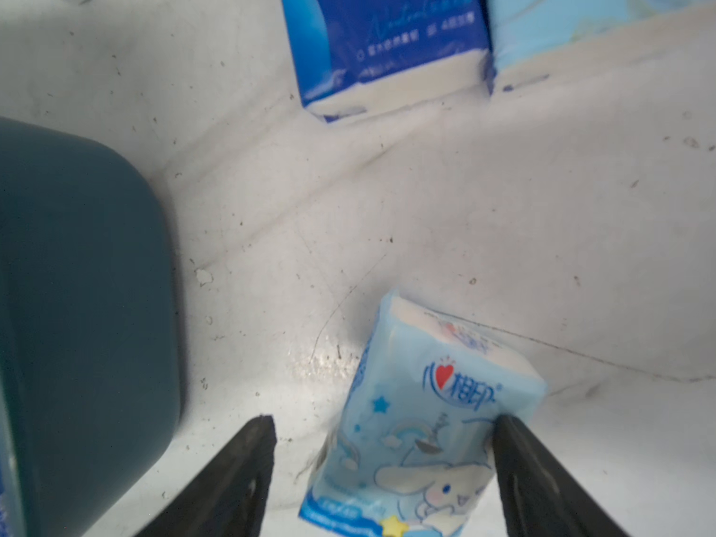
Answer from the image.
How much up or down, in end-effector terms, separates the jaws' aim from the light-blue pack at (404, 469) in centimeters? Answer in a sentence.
In the tool frame, the up-or-down offset from the tool line to the light-blue pack at (404, 469) is 0.5 centimeters down.

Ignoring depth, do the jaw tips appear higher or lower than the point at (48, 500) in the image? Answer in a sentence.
In the image, the jaw tips appear higher than the point at (48, 500).

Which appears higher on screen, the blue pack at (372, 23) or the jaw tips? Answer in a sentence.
The blue pack at (372, 23) is higher in the photo.

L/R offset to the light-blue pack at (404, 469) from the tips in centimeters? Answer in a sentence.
The sideways correction needed to align the end effector with the light-blue pack at (404, 469) is 0.5 centimeters right.

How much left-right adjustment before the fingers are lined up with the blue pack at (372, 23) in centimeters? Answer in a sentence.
To line the gripper up with the blue pack at (372, 23), it needs to move 0.4 centimeters left.

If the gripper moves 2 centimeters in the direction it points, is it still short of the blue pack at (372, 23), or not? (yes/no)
Yes

